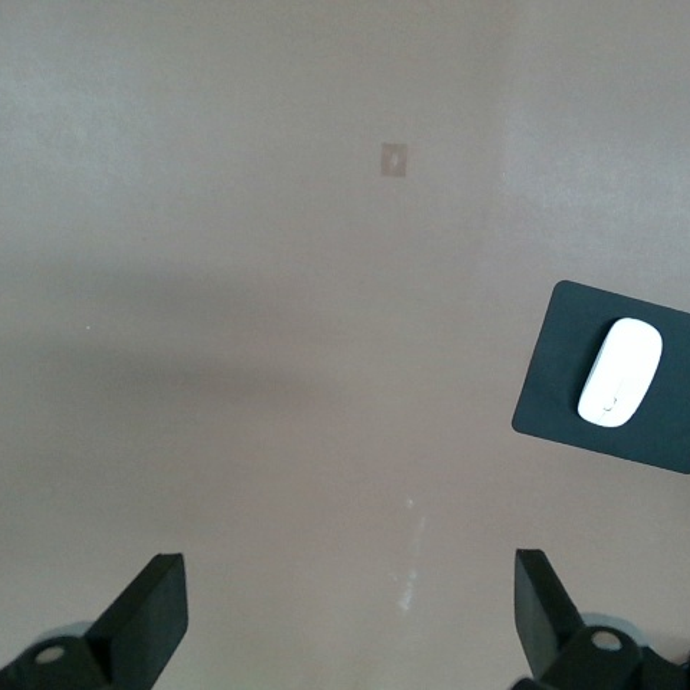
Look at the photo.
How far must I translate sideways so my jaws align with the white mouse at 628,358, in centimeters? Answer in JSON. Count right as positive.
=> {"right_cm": 24.2}
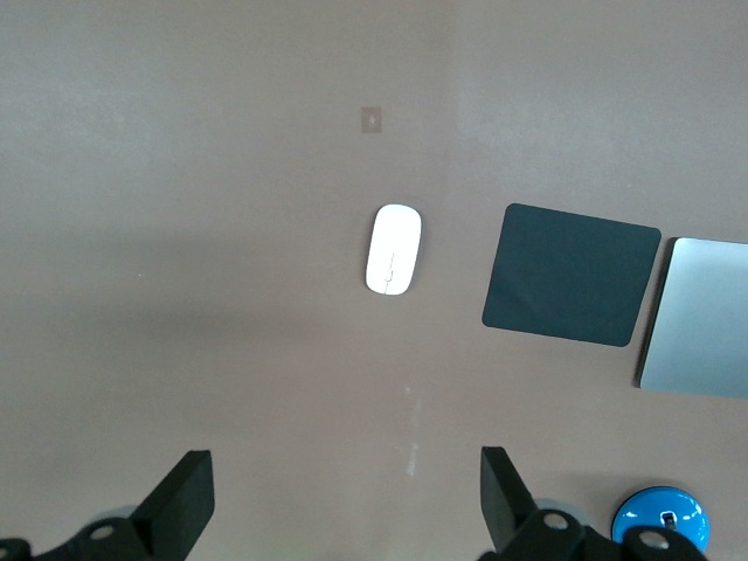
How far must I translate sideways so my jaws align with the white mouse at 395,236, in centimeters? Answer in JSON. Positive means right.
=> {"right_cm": 3.1}
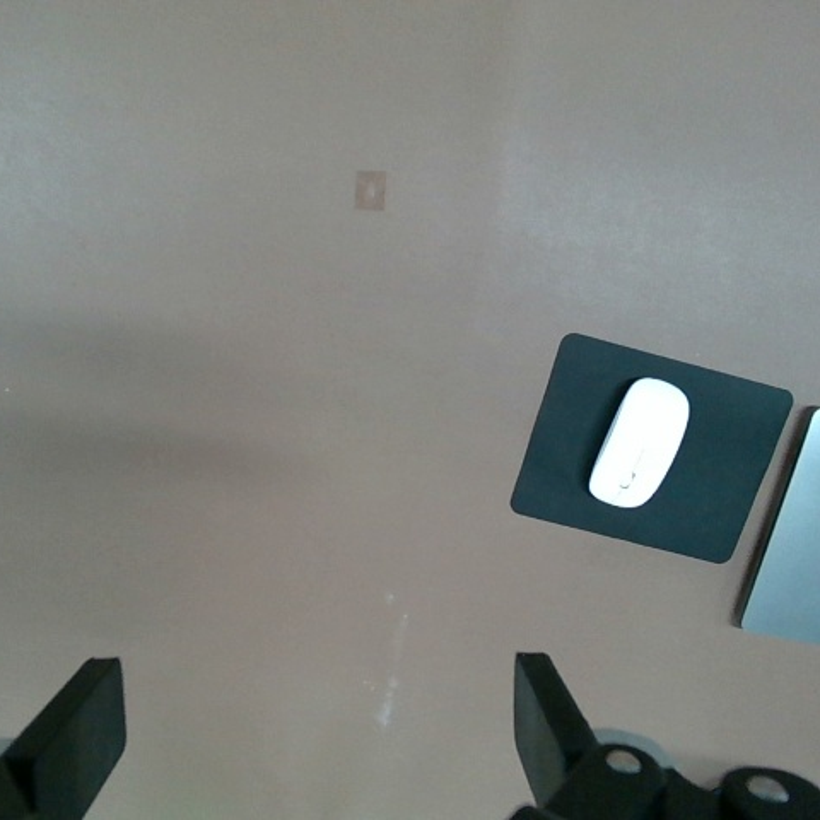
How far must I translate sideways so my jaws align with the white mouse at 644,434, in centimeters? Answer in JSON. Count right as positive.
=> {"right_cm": 23.9}
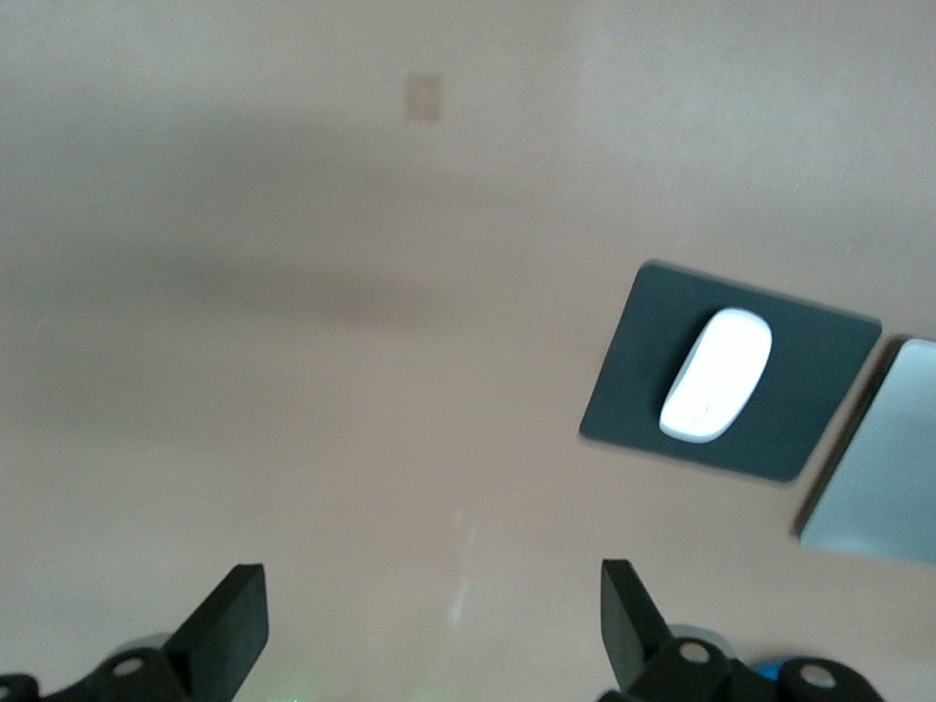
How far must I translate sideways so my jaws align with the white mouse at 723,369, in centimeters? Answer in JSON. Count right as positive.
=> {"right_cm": 20.2}
